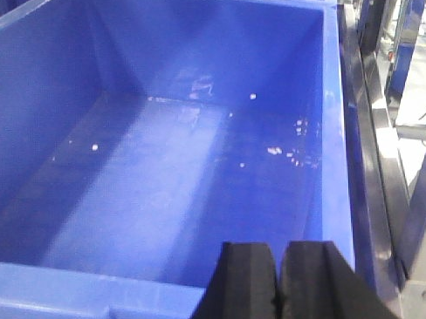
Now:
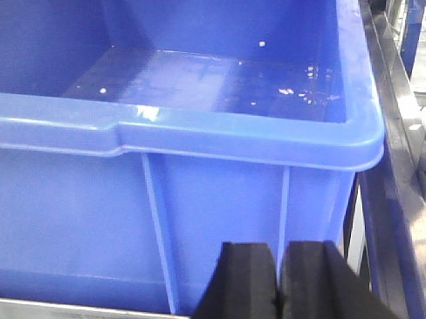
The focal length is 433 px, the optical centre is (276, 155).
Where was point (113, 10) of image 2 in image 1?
[107, 59]
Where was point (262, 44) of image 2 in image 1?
[253, 96]
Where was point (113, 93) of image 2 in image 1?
[104, 150]
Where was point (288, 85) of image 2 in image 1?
[277, 143]
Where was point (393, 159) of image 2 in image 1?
[373, 237]
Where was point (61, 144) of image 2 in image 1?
out of view
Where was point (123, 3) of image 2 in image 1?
[117, 52]
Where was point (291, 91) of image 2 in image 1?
[279, 151]
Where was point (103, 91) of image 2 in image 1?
[95, 147]
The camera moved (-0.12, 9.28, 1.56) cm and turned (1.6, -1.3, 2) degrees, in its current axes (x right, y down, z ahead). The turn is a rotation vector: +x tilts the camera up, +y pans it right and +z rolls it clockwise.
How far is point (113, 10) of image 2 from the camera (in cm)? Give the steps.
Match in image 1: (107, 59)
Lens distortion: small
Corrected for the turn = (107, 59) rotated by (-1.6, 1.3, -2) degrees = (116, 78)
Parallax in y = 78 - 10 = 68 px
Pixels from centre = 78 - 155 = -77 px
Depth = (focal length * move down - pixels from centre * move ahead) / parallax = (433 * 9.28 - (-77) * 1.56) / 68 = (4018.24 - (-120.12)) / 68 = 4138.36 / 68 = 60.9 cm
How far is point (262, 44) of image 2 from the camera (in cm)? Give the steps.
Match in image 1: (253, 96)
Lens distortion: small
Corrected for the turn = (253, 96) rotated by (-1.6, 1.3, -2) degrees = (261, 109)
Parallax in y = 109 - 44 = 65 px
Pixels from centre = 109 - 155 = -46 px
Depth = (focal length * move down - pixels from centre * move ahead) / parallax = (433 * 9.28 - (-46) * 1.56) / 65 = (4018.24 - (-71.76)) / 65 = 4090 / 65 = 62.9 cm
